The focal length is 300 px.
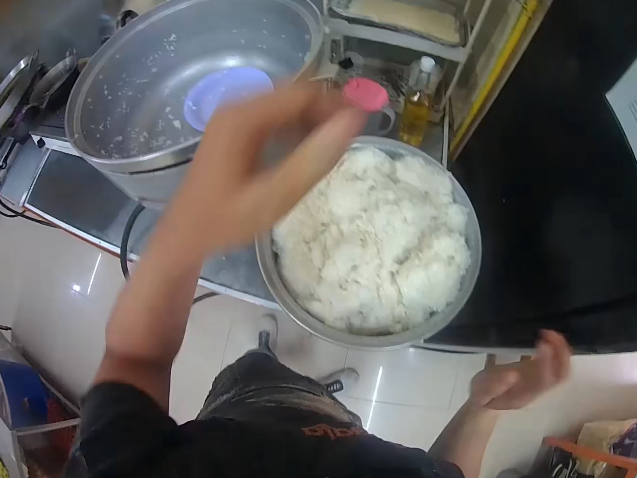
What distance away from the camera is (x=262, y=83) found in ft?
1.978

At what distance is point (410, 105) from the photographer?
63.4cm

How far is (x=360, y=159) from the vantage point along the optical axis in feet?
1.502

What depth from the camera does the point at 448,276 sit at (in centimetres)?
38.2

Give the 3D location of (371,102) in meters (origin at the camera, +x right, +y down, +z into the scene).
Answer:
(0.121, -0.319, 0.633)

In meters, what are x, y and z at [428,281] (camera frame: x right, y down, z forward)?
(0.154, 0.061, 0.395)

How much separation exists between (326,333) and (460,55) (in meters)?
0.642

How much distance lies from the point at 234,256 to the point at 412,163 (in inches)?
17.28

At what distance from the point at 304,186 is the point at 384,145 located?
40.3 cm

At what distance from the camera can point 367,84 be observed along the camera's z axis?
62.1 cm

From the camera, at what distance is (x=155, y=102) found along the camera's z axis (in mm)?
583

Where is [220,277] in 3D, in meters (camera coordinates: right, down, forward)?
(-0.226, 0.088, 0.652)

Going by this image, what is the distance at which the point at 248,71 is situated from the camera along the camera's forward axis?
0.602 metres

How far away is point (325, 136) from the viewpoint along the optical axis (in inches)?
5.61

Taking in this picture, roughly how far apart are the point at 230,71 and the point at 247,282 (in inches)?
19.88

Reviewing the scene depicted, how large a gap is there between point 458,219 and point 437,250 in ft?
0.294

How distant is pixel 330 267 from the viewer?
41.5cm
